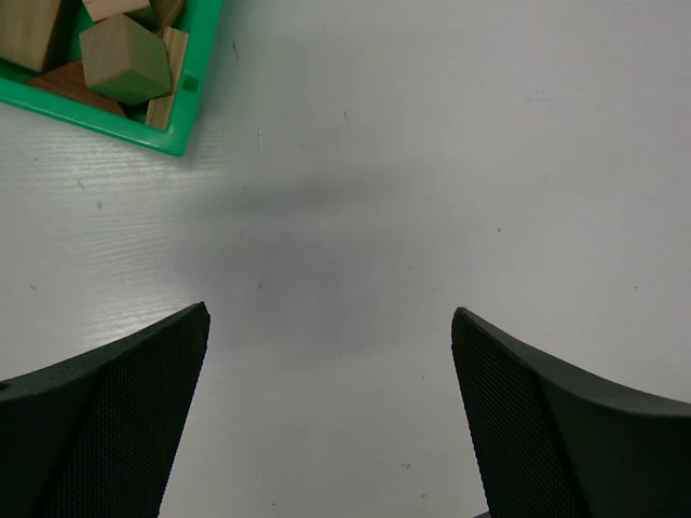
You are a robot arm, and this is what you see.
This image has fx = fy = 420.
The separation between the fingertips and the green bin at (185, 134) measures 0.123 meters.
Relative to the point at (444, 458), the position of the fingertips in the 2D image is higher.
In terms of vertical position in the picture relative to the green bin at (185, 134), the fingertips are further down.
